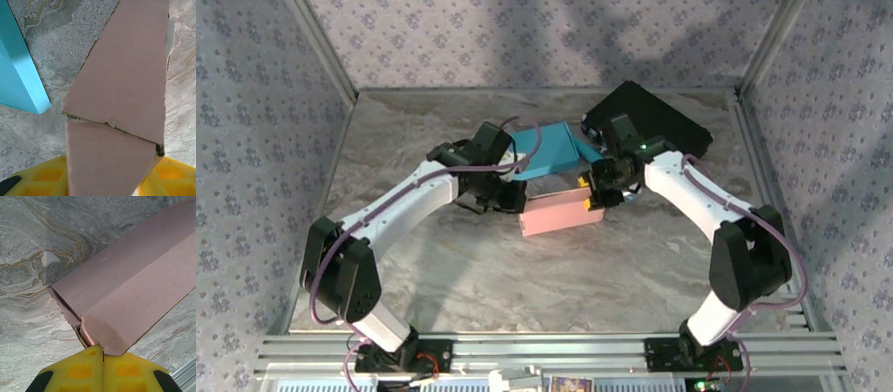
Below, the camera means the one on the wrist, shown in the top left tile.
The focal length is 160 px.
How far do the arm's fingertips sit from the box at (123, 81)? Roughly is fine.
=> 5 cm
